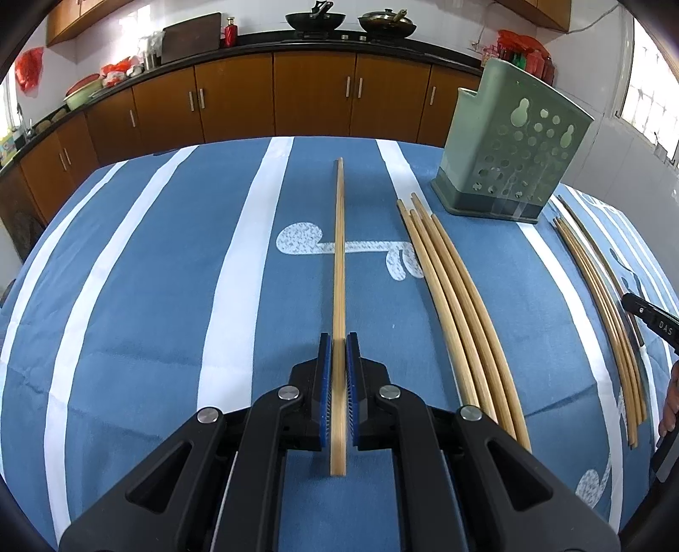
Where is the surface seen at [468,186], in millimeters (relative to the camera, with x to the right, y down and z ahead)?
(111, -76, 196)

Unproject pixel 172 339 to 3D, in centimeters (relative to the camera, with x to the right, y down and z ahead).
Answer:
(-9.5, 3.6, 12.4)

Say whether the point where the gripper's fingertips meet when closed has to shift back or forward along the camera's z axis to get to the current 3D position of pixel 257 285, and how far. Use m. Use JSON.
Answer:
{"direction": "forward", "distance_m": 0.023}

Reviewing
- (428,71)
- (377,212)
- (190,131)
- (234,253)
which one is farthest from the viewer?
(190,131)

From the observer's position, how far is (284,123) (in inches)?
44.50

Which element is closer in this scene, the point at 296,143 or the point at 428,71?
the point at 296,143

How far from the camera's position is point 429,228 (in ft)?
0.639

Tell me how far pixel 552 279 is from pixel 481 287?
0.093 meters

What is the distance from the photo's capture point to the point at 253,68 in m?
0.871

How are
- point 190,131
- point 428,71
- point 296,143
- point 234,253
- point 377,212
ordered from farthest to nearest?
point 190,131, point 428,71, point 296,143, point 377,212, point 234,253

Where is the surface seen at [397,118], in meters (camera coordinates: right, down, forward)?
(0.309, -0.820, 1.171)

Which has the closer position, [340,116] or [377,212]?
[377,212]

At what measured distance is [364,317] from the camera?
0.145 meters

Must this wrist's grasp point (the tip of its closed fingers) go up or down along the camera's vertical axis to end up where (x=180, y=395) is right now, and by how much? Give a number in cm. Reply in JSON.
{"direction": "down", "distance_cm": 2.6}

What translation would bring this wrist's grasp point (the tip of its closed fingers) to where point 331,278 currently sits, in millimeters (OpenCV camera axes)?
(-4, -33, 30)

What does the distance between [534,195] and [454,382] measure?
21.0cm

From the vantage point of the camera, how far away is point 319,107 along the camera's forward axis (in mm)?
1090

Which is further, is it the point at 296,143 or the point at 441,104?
the point at 441,104

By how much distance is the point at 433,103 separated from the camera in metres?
1.101

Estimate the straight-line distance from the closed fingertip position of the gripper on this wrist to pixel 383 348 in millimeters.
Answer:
24

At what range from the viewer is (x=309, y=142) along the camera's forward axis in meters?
0.288

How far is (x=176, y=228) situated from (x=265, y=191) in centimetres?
8.4

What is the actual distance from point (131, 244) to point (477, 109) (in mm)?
297

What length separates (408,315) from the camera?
0.148 metres

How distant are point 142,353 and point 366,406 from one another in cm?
12.9

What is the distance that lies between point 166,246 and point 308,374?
157 millimetres

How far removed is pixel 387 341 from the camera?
0.136 metres
